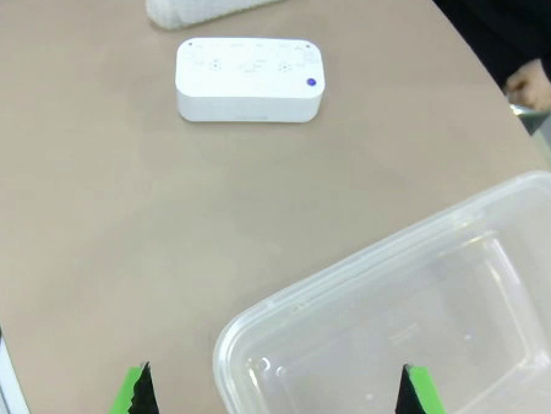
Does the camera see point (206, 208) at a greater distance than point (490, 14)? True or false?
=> false
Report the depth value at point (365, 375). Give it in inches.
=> 14.2 in
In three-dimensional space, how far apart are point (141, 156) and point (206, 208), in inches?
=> 3.2 in
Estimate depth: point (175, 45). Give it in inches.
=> 17.9 in
